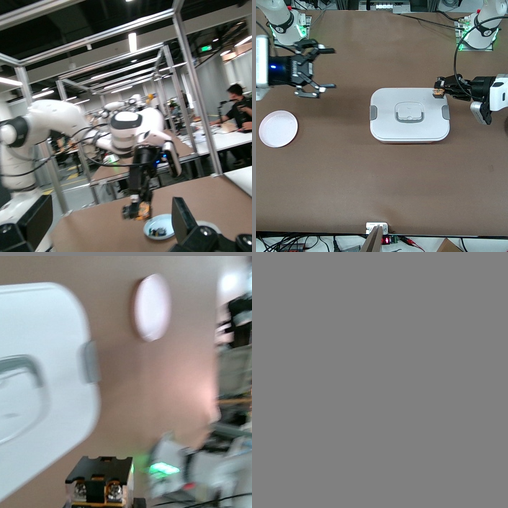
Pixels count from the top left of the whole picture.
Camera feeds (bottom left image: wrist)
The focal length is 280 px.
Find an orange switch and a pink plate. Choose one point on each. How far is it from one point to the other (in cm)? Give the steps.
Orange switch: at (99, 503), depth ≈ 12.9 cm
Pink plate: at (150, 305), depth ≈ 84.1 cm
Offset across the image ≈ 36.8 cm
Depth offset = 84.1 - 12.9 = 71.2 cm
Straight-line distance = √(offset across the image² + depth offset²) = √(36.8² + 71.2²) = 80.1 cm
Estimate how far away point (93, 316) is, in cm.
64.8
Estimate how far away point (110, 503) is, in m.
0.13
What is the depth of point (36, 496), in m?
0.60
